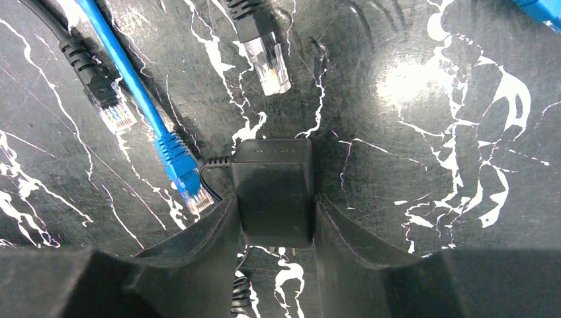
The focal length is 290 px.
Prompt: In the real world, how wide is the black power adapter block, in cm? A rough figure will do.
Response: 3 cm.

Prompt: Guess how far the black power adapter block is from the lens. Give it in cm. A rough figure will do.
Response: 12 cm.

Prompt: Check the length of the black power adapter block. Give it in cm. A rough figure will do.
Response: 5 cm.

